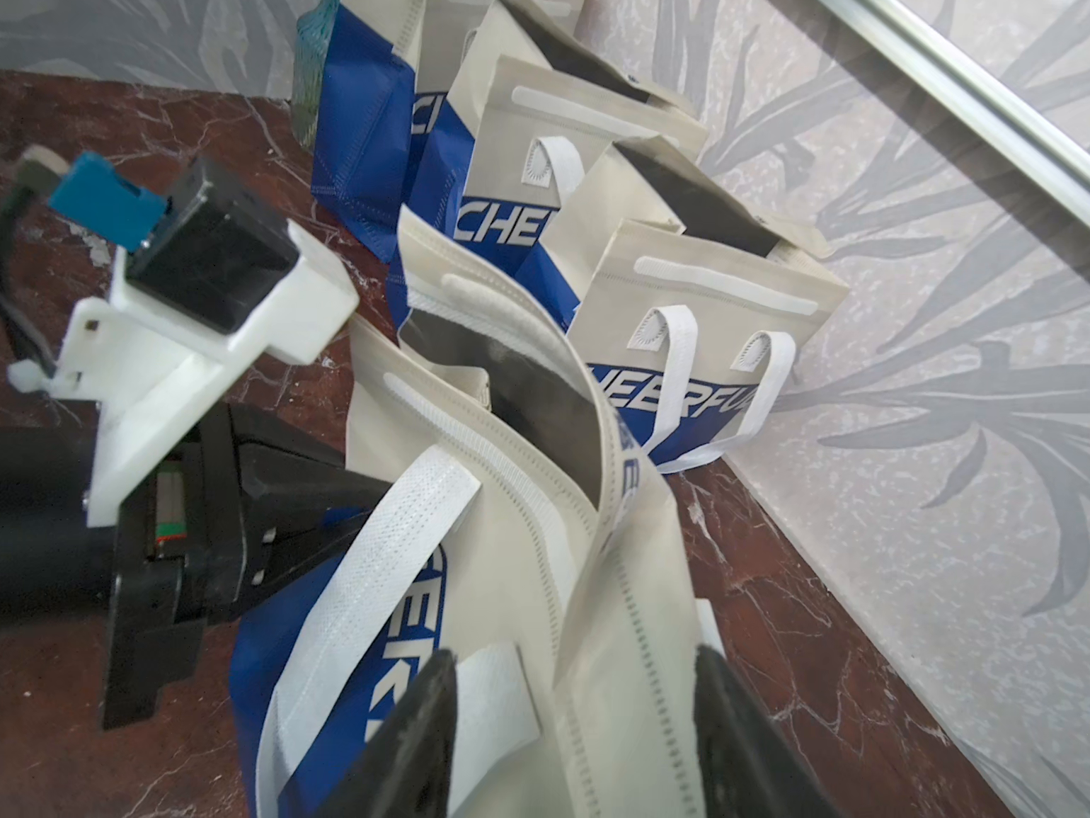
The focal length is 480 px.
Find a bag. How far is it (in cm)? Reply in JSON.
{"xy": [690, 297], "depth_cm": 27.6}
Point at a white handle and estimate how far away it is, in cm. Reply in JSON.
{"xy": [775, 344], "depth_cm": 30.5}
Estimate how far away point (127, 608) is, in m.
0.12
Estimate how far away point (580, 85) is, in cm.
32.5
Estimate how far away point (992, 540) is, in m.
0.48
